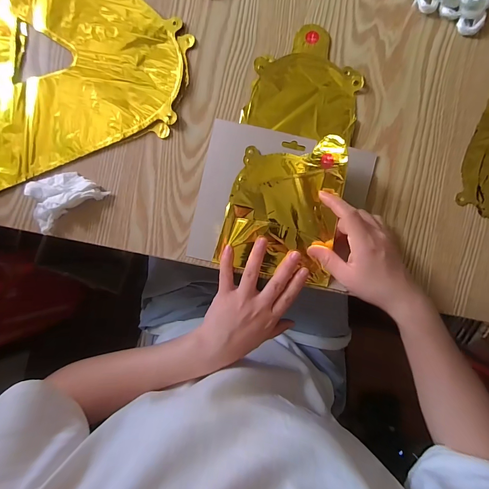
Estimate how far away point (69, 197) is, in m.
0.34
